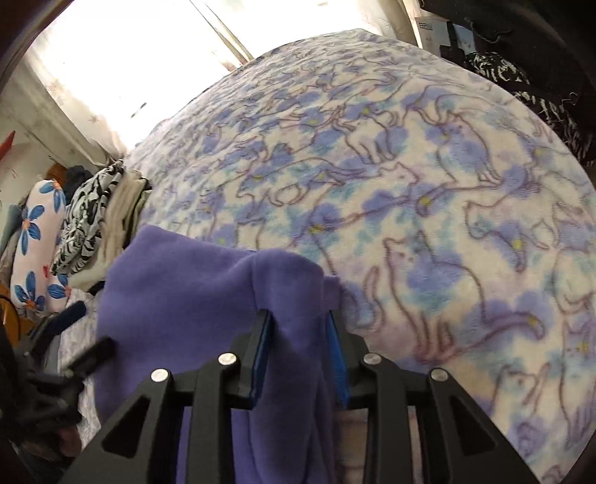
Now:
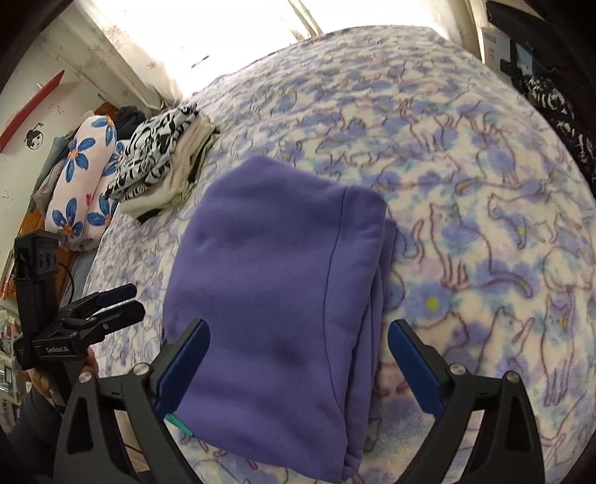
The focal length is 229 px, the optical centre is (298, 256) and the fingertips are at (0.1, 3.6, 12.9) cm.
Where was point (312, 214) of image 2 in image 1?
[214, 307]
